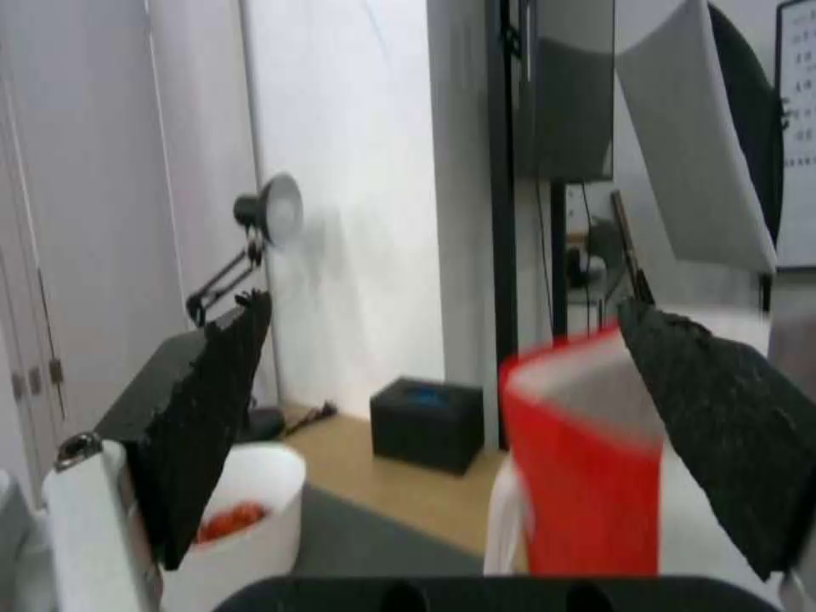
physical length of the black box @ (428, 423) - 0.23 meters
